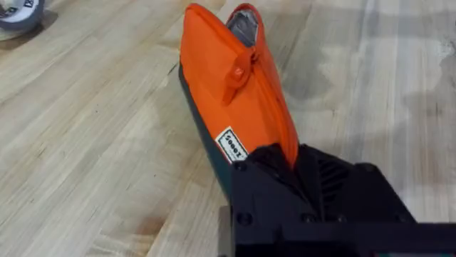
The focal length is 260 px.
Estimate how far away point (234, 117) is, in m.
0.210
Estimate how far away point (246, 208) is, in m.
0.129
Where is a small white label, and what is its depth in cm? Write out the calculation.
Location: (235, 152)
Edges: (223, 151), (240, 140)
Span in pixels = √((240 - 223)² + (151 - 140)²) = 20 px
Actual span ≈ 1.7 cm
Depth = focal length · actual span / span in pixels = 260 · 1.7 / 20 = 22.1 cm
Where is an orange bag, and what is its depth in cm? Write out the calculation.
Location: (226, 61)
Edges: (193, 101), (277, 75)
Span in pixels = √((277 - 193)² + (101 - 75)²) = 88 px
Actual span ≈ 7.6 cm
Depth = focal length · actual span / span in pixels = 260 · 7.6 / 88 = 22.5 cm
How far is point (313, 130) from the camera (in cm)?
29.8
